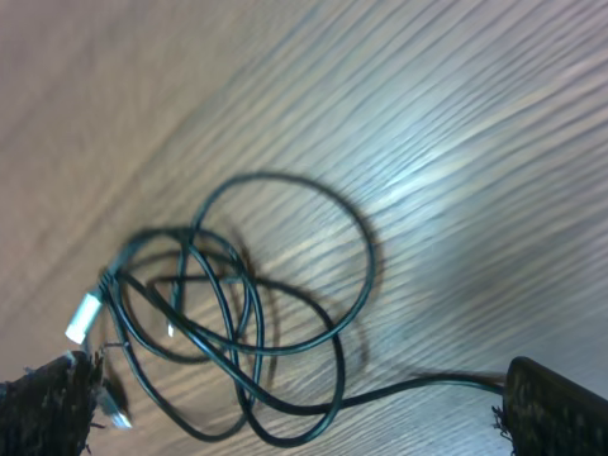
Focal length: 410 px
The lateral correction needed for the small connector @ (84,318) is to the left.
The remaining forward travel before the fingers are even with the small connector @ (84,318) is 11.7 centimetres.
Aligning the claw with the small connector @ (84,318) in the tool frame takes 12.7 centimetres to the left and 7.3 centimetres down.
